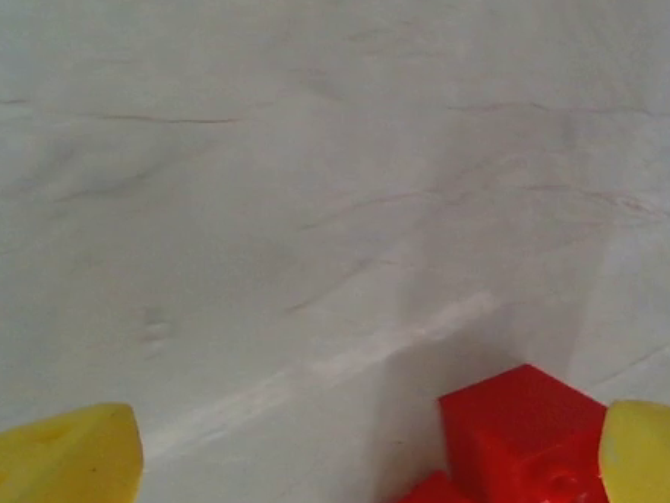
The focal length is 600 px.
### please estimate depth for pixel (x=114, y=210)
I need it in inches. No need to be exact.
5 in

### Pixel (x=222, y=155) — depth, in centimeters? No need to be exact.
14 cm

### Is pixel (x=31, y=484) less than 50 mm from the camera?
no

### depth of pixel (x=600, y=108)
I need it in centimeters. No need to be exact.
17 cm

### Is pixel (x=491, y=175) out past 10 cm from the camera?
yes

